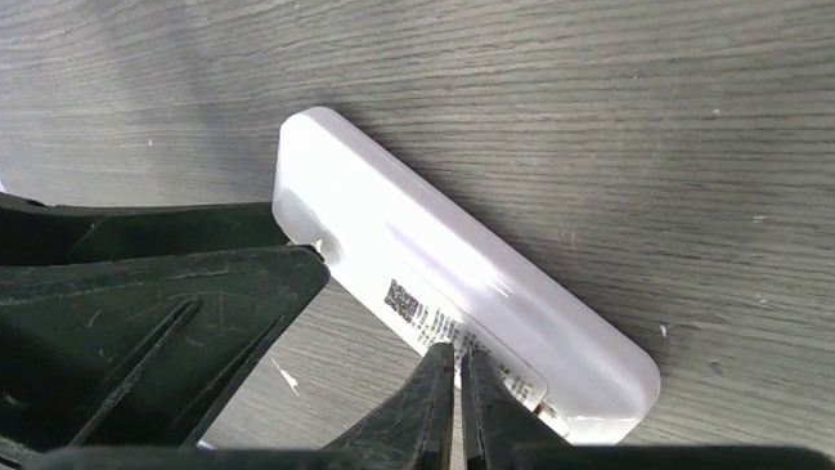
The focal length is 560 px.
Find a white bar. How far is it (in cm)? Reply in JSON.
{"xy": [459, 262], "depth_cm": 14.6}
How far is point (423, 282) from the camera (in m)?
0.152
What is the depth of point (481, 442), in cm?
8.2
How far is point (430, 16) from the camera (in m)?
0.138
